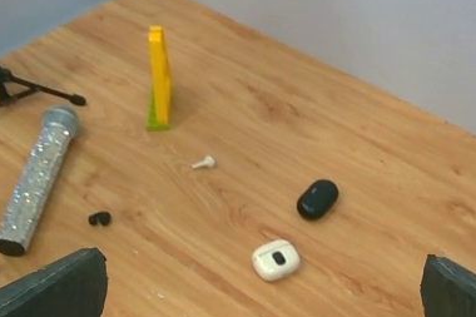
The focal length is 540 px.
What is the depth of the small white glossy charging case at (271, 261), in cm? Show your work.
Actual size ≈ 5.3 cm
Edge pixels: (255, 270), (295, 250)
Size in pixels = sqrt((295 - 255)^2 + (270 - 250)^2) = 45 px
Distance from the camera = focal length * actual size / size in pixels = 540 * 5.3 / 45 = 63.6 cm
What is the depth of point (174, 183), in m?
0.723
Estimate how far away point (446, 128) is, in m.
0.819
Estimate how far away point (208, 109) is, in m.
0.821
